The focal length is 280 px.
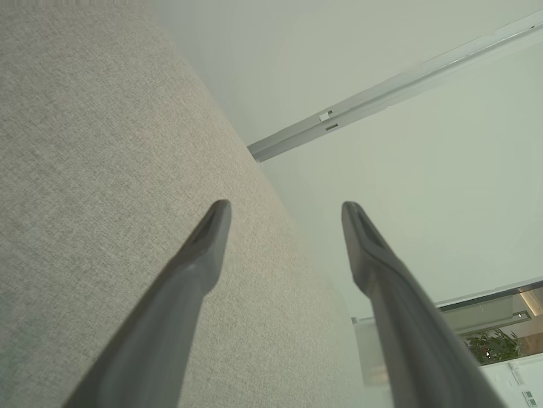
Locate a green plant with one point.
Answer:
(486, 345)

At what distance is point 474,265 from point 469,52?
83.0 cm

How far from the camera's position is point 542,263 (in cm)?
104.0

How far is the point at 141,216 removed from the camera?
0.21 metres

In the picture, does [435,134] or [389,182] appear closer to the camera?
[435,134]

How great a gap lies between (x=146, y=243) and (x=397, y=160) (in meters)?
0.78

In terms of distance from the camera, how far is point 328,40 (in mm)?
621

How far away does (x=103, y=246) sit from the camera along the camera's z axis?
7.11 inches

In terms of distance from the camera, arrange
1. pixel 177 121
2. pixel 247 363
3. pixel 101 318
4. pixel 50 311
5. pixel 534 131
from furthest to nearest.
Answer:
1. pixel 534 131
2. pixel 177 121
3. pixel 247 363
4. pixel 101 318
5. pixel 50 311

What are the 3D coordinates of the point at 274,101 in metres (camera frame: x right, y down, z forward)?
(0.009, -0.272, 0.721)

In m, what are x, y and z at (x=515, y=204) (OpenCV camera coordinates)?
(0.811, 0.002, 0.878)

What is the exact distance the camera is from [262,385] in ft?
0.89

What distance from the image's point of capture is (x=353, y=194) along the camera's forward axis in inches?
35.49

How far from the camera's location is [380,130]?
760 millimetres

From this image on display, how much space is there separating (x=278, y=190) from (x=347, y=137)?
0.904 ft

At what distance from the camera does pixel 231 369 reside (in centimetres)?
24.4

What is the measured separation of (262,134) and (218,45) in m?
0.25

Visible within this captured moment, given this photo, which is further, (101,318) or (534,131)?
(534,131)
